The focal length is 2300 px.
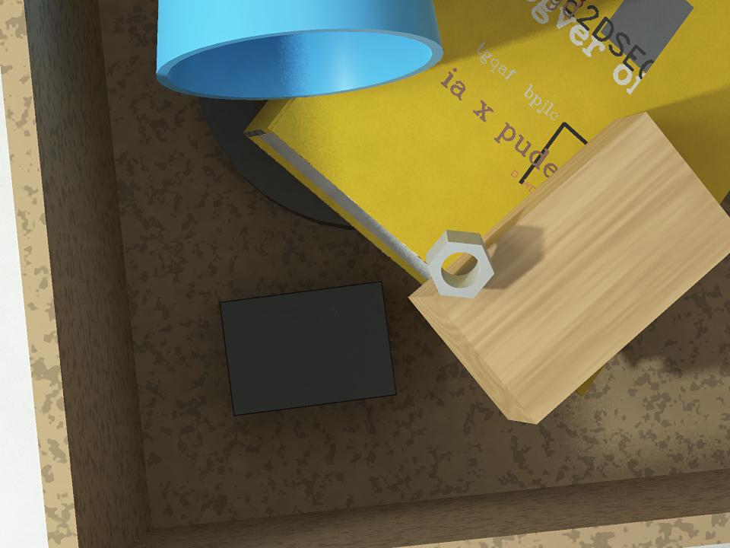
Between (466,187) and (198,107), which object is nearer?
(466,187)

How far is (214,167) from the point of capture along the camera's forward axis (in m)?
0.737

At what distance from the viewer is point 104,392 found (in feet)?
2.130

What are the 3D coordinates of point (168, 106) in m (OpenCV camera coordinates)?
(-0.063, -0.054, 0.737)

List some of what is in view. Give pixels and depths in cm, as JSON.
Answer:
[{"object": "nut", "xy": [462, 281], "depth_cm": 63.3}]

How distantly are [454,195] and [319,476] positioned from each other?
119mm

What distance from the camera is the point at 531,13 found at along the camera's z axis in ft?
2.199

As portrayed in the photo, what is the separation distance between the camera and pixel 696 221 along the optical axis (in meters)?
0.653

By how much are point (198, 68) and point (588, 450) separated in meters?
0.192

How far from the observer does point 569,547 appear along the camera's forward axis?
565mm

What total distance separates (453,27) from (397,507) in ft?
0.500

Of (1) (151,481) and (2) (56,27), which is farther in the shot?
(1) (151,481)

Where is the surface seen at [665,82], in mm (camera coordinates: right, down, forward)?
(89, -57, 685)

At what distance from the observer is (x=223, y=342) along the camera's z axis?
73.5cm

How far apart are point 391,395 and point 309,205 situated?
0.210 feet

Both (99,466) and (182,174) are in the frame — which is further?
(182,174)

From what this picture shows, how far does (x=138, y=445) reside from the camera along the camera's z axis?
71.9cm

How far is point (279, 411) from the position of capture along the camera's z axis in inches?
28.88
